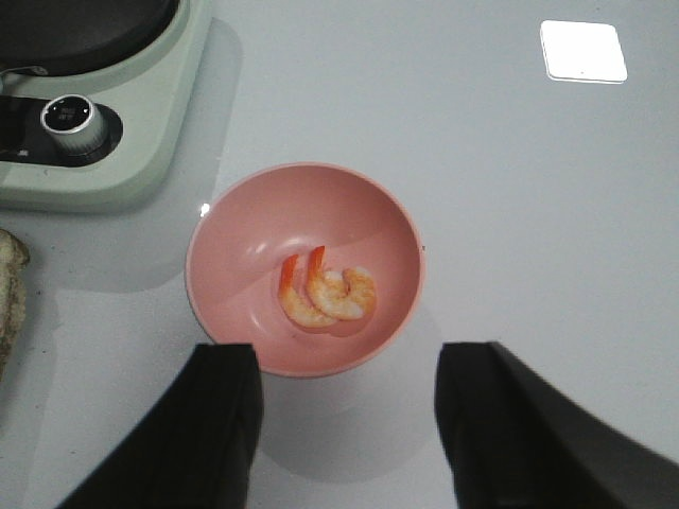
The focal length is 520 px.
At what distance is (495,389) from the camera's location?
3.72 inches

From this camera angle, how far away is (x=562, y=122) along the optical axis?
42.5cm

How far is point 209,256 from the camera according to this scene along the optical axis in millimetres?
315

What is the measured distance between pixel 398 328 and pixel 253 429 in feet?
0.610

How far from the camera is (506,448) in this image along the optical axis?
3.19 inches

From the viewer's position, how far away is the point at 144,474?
7.4cm

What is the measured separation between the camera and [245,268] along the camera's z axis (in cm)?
34.2

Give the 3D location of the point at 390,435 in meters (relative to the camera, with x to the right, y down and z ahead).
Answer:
(0.033, 0.115, 0.312)

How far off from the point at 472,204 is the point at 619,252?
106 mm

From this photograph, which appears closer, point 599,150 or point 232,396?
point 232,396

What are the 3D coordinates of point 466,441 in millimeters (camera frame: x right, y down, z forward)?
(22, 33, 88)

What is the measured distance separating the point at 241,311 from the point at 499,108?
0.267 metres

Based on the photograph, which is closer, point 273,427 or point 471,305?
point 273,427

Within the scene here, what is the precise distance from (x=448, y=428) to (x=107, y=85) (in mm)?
340

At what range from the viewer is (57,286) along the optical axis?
35.2 centimetres

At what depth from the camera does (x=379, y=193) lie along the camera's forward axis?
12.83 inches

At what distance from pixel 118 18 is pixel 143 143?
0.346 ft

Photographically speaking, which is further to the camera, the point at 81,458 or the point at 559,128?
the point at 559,128

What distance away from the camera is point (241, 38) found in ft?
1.515

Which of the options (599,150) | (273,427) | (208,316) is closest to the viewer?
(208,316)

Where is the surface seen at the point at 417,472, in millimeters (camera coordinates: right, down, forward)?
(47, 133, 303)

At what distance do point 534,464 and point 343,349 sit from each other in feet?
0.810

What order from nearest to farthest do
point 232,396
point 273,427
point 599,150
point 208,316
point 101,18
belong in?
point 232,396, point 208,316, point 273,427, point 101,18, point 599,150
